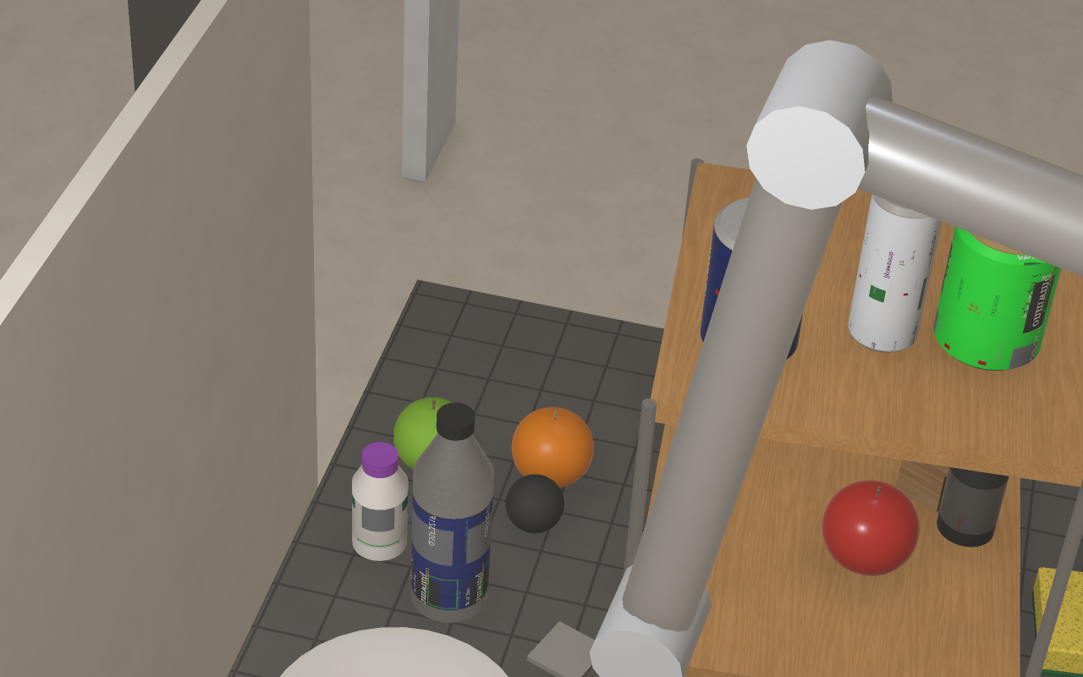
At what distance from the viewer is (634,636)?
5.047 ft

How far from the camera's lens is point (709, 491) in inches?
56.99

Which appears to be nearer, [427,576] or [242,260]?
[427,576]

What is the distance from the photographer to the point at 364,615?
1.820 metres

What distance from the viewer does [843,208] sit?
5.901 ft

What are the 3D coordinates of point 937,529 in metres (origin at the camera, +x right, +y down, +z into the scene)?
(0.343, 0.165, 1.908)

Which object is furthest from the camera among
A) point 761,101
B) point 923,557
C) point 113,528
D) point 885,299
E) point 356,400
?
point 761,101

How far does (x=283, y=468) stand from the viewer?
2.241 meters

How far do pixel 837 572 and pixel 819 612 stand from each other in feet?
0.165

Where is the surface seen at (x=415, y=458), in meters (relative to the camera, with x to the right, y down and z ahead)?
(-0.110, 0.104, 1.919)

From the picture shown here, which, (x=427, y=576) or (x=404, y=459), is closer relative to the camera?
(x=427, y=576)

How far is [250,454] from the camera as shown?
2.108 metres

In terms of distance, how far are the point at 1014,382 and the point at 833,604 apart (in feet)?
0.951

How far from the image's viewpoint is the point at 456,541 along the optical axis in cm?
175.8

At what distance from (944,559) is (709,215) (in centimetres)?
36.9

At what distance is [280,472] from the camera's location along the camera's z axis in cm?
223.1

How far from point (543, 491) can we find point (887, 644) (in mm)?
314
